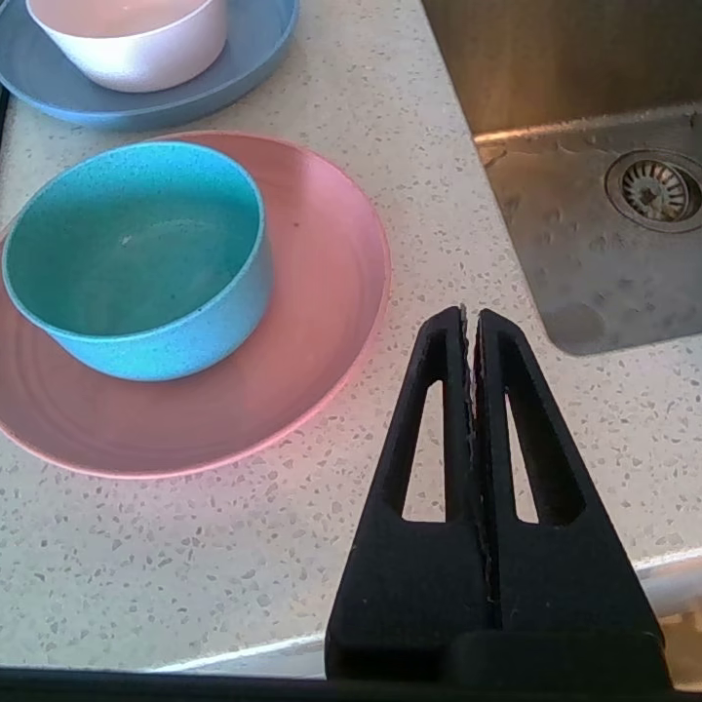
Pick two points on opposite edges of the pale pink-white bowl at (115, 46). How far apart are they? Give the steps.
Real size ~ 9.6 cm
Endpoints: (58, 46), (222, 46)
Size in pixels = 222 - 58 = 164 px
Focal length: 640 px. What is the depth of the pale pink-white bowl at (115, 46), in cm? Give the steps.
Depth = focal length * real size / size in pixels = 640 * 9.6 / 164 = 37.5 cm
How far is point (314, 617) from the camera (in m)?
0.253
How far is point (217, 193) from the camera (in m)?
0.315
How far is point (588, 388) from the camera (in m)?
0.304
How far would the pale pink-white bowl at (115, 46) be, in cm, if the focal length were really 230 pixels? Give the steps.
Depth = focal length * real size / size in pixels = 230 * 9.6 / 164 = 13.5 cm
